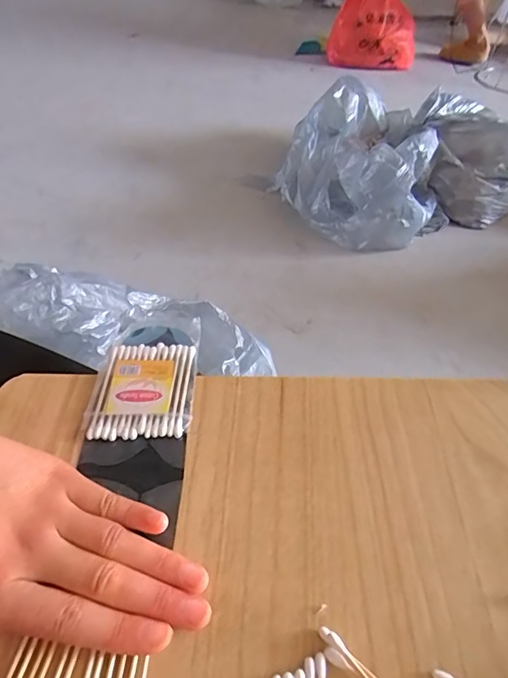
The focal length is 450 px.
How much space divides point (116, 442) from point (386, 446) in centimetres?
16.5

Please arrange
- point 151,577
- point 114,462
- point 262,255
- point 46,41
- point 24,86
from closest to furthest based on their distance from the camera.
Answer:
point 151,577 < point 114,462 < point 262,255 < point 24,86 < point 46,41

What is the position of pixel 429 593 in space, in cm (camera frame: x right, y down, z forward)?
(8.7, 12.6, 22.5)

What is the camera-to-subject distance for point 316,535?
0.799ft

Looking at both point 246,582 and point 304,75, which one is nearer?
point 246,582

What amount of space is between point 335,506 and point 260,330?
796mm

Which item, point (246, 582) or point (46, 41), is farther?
point (46, 41)

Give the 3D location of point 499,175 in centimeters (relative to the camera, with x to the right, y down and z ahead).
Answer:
(67.0, -44.6, 123.8)

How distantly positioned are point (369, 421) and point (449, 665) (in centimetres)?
12.9

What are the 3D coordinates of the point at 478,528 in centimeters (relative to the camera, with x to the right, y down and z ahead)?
(12.2, 10.3, 24.6)

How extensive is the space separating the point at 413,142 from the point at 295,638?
1.280 metres

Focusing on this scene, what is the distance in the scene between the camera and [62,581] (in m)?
0.209

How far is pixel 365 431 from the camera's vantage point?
0.938 ft

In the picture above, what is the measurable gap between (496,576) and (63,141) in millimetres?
1984

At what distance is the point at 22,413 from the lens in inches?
11.34

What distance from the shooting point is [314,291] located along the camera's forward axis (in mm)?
1098

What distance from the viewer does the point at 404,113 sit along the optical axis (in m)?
1.403

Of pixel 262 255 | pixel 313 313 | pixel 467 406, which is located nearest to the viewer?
pixel 467 406

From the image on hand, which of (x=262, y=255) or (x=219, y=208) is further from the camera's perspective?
(x=219, y=208)

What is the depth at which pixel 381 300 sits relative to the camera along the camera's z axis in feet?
3.598

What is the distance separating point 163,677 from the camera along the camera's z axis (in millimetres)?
200

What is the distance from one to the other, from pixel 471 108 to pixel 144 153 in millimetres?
1218

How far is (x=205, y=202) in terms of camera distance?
1499mm
